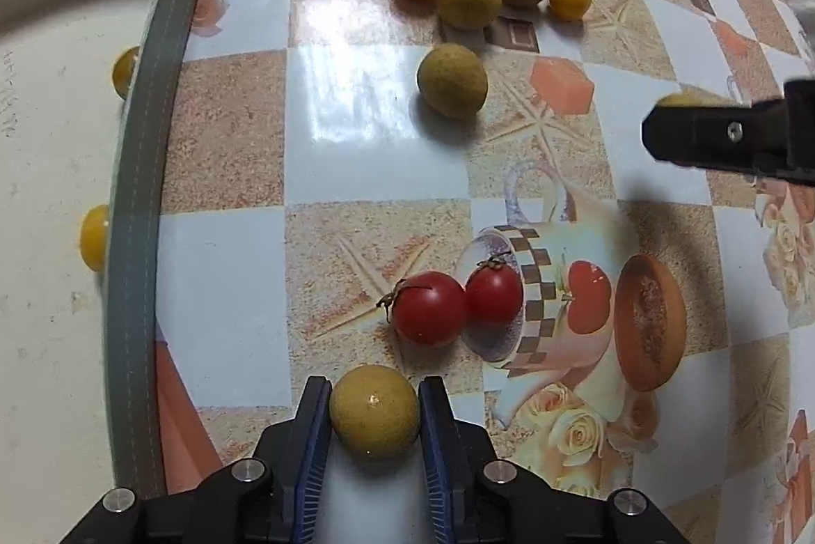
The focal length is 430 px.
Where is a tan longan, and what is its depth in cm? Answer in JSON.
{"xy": [375, 420], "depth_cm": 10.9}
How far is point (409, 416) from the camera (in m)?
0.11
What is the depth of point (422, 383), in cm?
11.9
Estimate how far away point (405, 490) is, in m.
0.13
